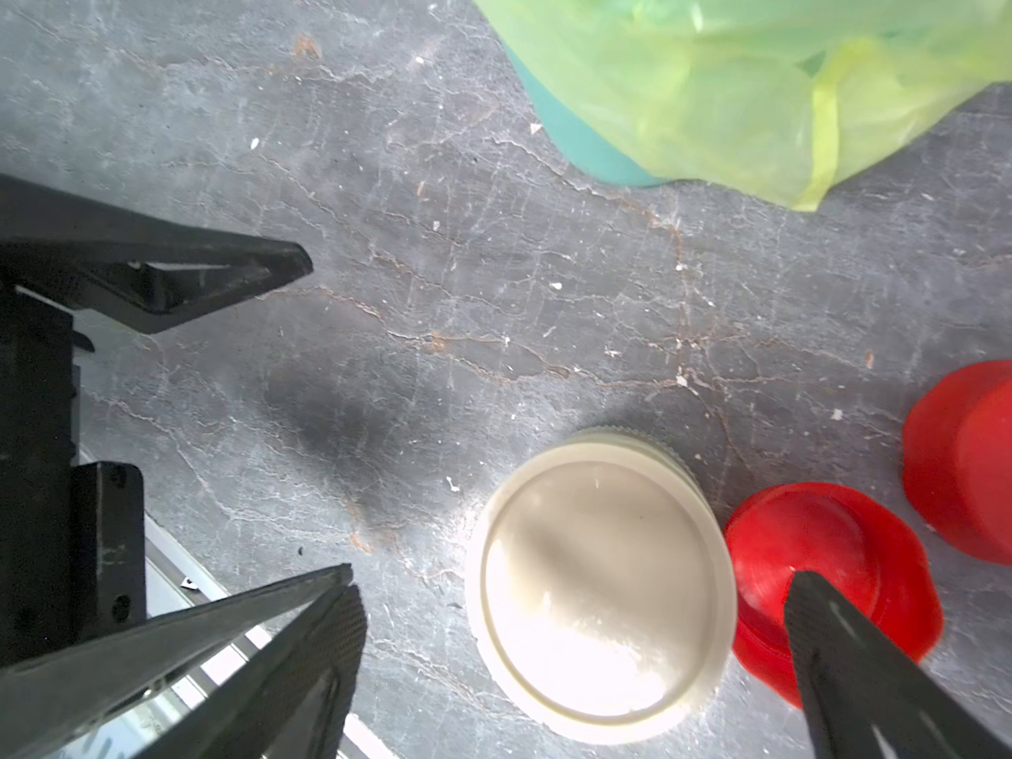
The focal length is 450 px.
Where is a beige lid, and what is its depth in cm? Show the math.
Position in the image: (599, 566)
Endpoints: (480, 649), (721, 536)
Size in pixels = sqrt((721 - 480)**2 + (649 - 536)**2) = 266 px
Physical size ~ 7.6 cm
Distance = focal length * physical size / size in pixels = 450 * 7.6 / 266 = 12.9 cm
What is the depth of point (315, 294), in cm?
24.4
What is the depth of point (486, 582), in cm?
13.4
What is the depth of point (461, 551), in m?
0.217
